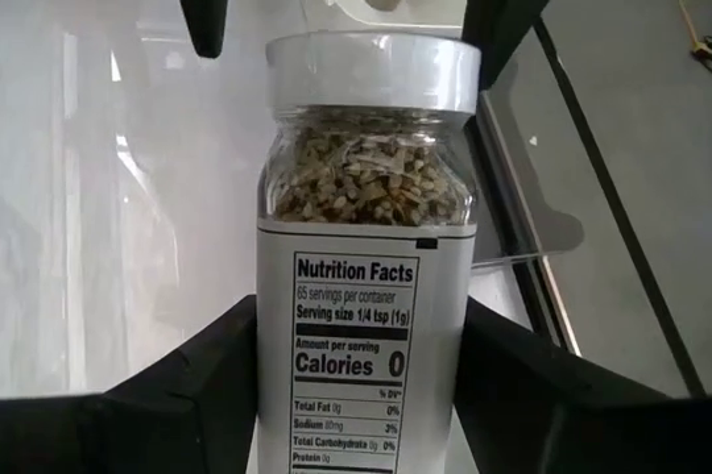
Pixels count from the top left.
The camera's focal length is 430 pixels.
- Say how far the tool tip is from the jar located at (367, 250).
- 35 mm
